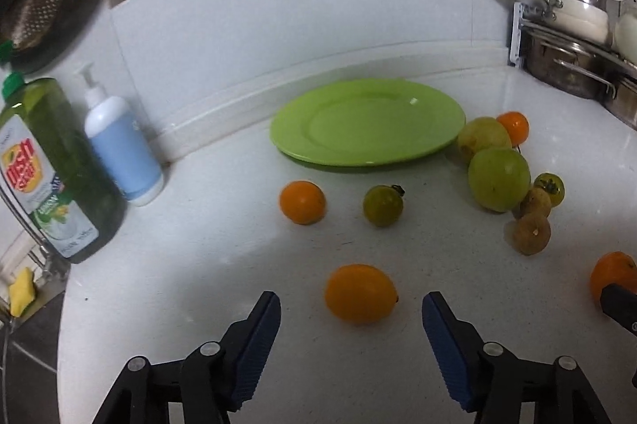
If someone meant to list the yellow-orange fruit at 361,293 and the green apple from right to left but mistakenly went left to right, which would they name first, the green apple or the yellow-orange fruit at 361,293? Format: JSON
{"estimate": "the yellow-orange fruit"}
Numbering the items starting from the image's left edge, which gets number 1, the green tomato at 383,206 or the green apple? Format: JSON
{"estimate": "the green tomato"}
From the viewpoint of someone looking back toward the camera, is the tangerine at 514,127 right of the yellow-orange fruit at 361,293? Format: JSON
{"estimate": "no"}
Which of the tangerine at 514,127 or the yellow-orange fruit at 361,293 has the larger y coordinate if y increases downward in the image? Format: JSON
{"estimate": "the yellow-orange fruit"}
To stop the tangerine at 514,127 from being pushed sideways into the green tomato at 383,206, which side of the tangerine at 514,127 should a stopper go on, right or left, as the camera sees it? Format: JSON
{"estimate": "left"}
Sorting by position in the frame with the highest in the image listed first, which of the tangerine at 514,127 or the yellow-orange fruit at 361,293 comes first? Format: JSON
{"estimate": "the tangerine"}
